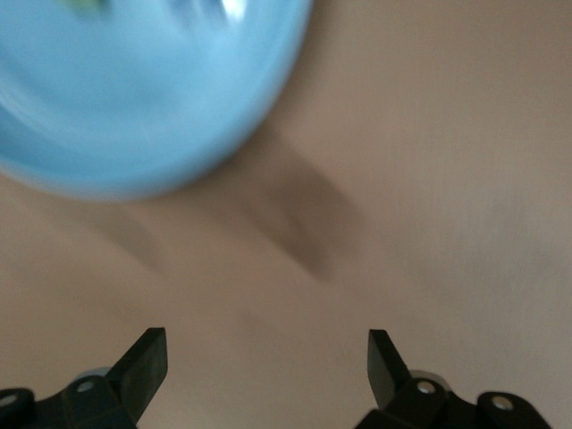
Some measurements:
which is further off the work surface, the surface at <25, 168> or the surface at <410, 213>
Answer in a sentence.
Of the surface at <25, 168> and the surface at <410, 213>, the surface at <25, 168> is higher.
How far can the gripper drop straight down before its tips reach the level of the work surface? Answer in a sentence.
The tool tip's height over the work surface is 4.5 centimetres.
